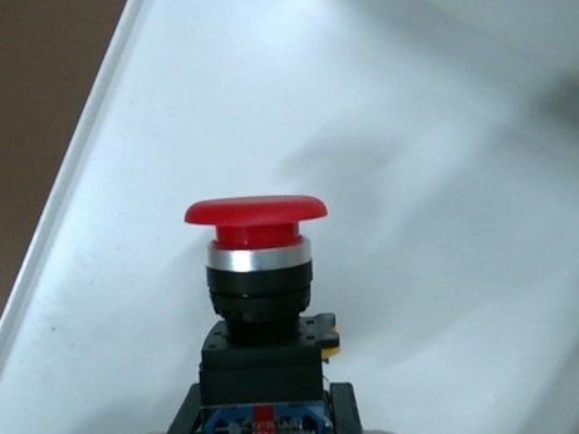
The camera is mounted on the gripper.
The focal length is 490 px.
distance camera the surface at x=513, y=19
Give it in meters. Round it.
0.18 meters

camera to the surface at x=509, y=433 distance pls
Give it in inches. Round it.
8 inches

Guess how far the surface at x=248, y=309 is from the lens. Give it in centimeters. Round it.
13 centimeters

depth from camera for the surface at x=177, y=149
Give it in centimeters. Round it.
18 centimeters

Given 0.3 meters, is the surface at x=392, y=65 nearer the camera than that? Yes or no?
yes

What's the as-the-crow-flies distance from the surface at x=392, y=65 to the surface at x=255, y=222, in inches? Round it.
4 inches

